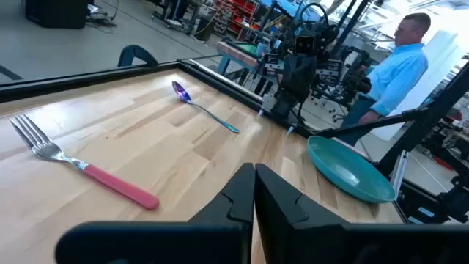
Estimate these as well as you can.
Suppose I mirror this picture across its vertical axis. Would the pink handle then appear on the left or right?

right

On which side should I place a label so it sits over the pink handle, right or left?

left

